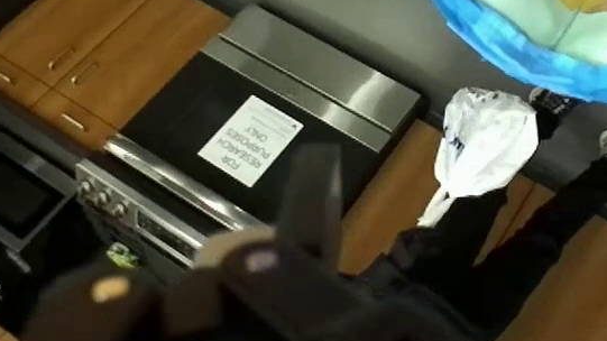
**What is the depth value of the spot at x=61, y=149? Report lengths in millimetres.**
2795

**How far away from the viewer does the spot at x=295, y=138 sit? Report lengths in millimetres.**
2639

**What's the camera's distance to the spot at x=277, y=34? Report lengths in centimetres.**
286.8

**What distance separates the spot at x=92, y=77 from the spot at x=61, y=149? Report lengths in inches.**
11.3

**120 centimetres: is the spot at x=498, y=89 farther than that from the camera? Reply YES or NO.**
YES

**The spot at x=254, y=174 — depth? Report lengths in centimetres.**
257.9

